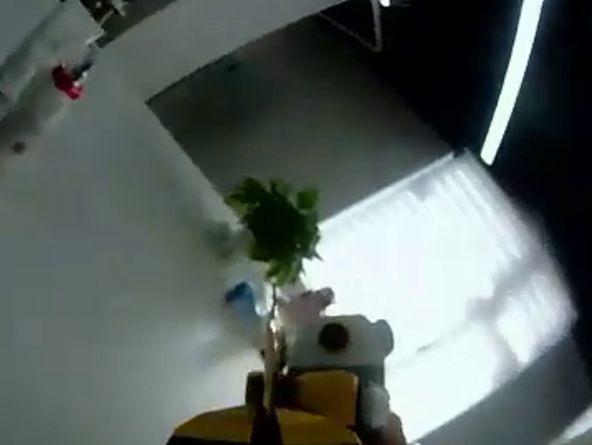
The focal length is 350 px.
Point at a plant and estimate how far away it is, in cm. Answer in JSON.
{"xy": [280, 220], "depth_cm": 114.9}
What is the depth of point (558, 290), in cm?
203.7
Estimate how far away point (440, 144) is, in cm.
260.7
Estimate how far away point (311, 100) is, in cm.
297.7
